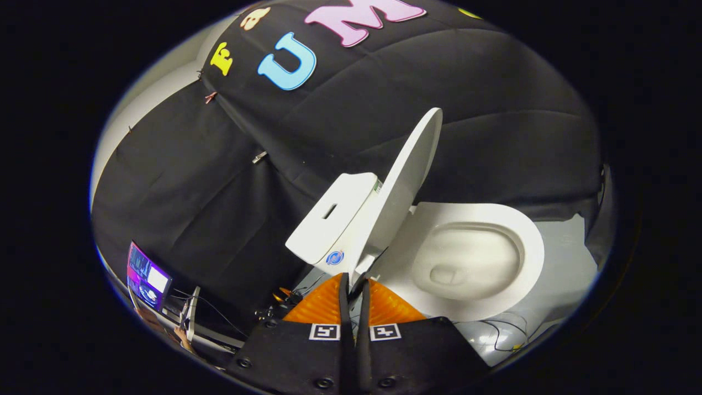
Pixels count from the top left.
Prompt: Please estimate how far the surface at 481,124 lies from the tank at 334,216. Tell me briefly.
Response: Around 58.4 centimeters.

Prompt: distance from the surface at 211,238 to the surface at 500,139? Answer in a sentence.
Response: It comes to 161.4 centimeters.

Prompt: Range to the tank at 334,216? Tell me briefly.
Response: Maybe 53.0 centimeters.

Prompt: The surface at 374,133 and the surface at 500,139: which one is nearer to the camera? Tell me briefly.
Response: Should be the surface at 500,139.

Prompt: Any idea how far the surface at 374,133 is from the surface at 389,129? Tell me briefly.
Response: ~6.9 centimeters

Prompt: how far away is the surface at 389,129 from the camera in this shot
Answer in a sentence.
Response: I'd estimate 61.6 centimeters.

